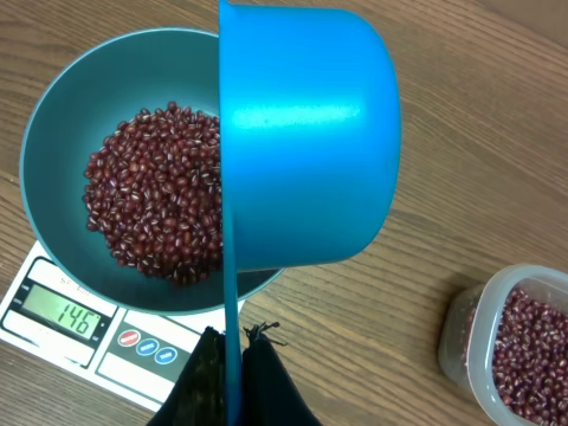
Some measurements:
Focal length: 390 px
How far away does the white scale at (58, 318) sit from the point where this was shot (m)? About 0.25 m.
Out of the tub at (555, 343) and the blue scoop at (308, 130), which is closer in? The blue scoop.
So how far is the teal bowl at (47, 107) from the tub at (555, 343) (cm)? About 41 cm.
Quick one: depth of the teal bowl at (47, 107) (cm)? About 20 cm.
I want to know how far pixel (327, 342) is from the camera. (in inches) About 12 in.
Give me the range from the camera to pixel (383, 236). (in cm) About 34 cm.
